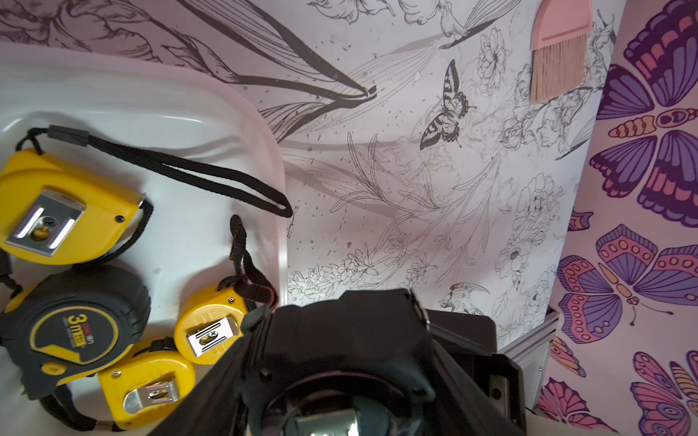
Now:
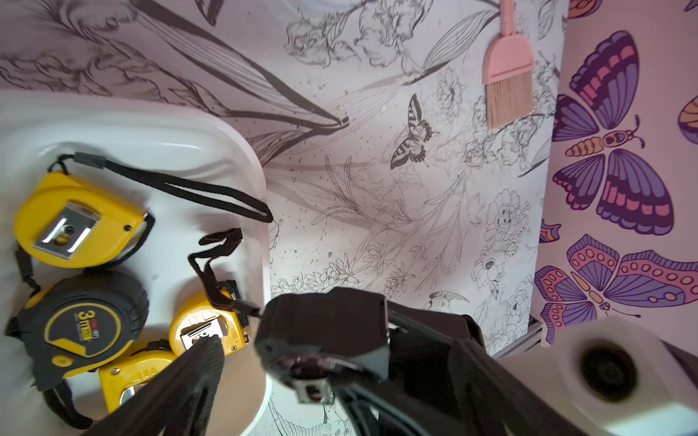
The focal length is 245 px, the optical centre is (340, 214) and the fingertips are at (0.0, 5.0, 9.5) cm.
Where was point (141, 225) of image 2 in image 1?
[136, 215]
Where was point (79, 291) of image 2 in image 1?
[67, 293]
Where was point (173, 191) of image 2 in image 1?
[173, 174]
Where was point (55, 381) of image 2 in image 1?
[48, 389]
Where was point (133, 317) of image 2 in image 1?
[132, 320]
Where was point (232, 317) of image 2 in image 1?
[243, 316]
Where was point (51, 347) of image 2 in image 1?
[40, 355]
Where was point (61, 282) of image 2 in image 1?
[46, 279]
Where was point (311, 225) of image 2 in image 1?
[329, 213]
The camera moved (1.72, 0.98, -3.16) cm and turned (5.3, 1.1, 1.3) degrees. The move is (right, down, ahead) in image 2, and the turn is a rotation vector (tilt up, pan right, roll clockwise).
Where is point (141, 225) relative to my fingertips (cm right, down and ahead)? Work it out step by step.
In image 1: (136, 215)
Lens distortion: small
Without the rotation = (136, 215) rotated by (-5.3, -1.1, -1.3) degrees = (127, 243)
Shift in y = 243 - 225 = 18 px
Pixels from centre = 243 - 214 = 29 px
Depth = (focal length * move down - pixels from centre * move ahead) / shift = (245 * 0.98 - 29 * (-3.16)) / 18 = (240.1 - (-91.64)) / 18 = 331.74 / 18 = 18.4 cm
Right of the camera = (x - centre x) * depth / focal length = (141 - 340) * 18.4 / 245 = -14.9 cm
Down from the camera = (y - centre y) * depth / focal length = (225 - 214) * 18.4 / 245 = 0.8 cm
From the fingertips = (right, down, depth) - fingertips = (-14.9, 0.8, 18.4) - (0.0, 5.0, 9.5) = (-14.9, -4.2, 8.9) cm
Between the fingers? no
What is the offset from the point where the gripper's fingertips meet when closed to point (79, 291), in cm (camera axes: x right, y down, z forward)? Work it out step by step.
In image 1: (67, 293)
Lens distortion: small
Without the rotation = (67, 293) rotated by (-5.3, -1.1, -1.3) degrees = (48, 328)
Shift in y = 328 - 291 = 37 px
Pixels from centre = 328 - 214 = 114 px
Depth = (focal length * move down - pixels from centre * move ahead) / shift = (245 * 0.98 - 114 * (-3.16)) / 37 = (240.1 - (-360.24)) / 37 = 600.34 / 37 = 16.2 cm
Right of the camera: about -17.4 cm
Down from the camera: about 4.8 cm
From the fingertips = (right, down, depth) - fingertips = (-17.4, 4.8, 16.2) - (0.0, 5.0, 9.5) = (-17.4, -0.2, 6.7) cm
Between the fingers? no
